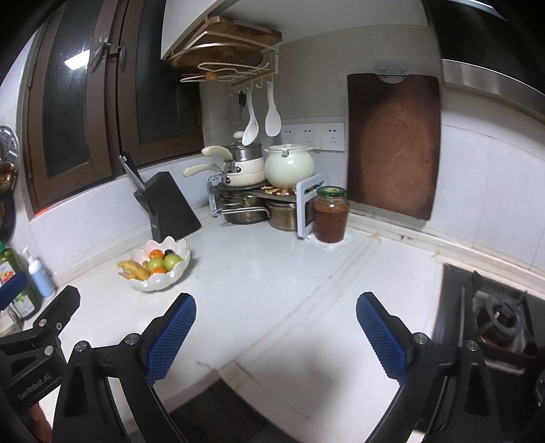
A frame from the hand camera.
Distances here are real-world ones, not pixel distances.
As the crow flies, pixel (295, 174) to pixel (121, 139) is 623 mm.
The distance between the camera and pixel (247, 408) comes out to 207 mm.
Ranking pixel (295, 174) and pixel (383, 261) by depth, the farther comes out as pixel (295, 174).
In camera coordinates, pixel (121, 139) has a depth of 538 mm.
